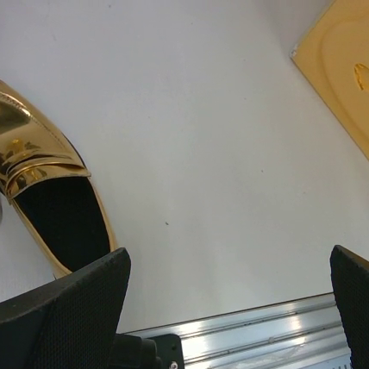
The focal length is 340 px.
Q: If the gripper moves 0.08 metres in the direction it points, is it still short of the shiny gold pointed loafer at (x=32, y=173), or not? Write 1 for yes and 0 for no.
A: 1
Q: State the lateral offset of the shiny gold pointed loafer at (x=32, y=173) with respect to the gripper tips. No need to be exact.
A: 8 inches left
